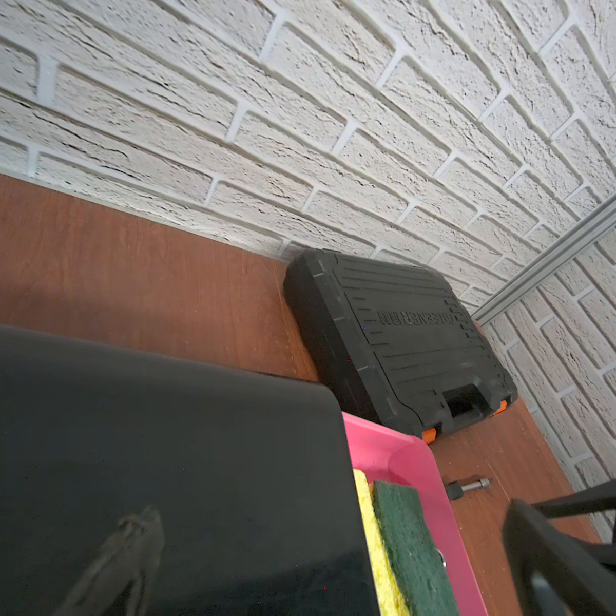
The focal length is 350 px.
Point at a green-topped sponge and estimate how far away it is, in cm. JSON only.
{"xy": [414, 557], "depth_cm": 24.8}
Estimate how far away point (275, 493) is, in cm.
14.6
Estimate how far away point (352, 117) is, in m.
0.44
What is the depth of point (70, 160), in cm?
39.2
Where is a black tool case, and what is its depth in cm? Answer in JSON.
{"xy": [410, 368], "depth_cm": 43.8}
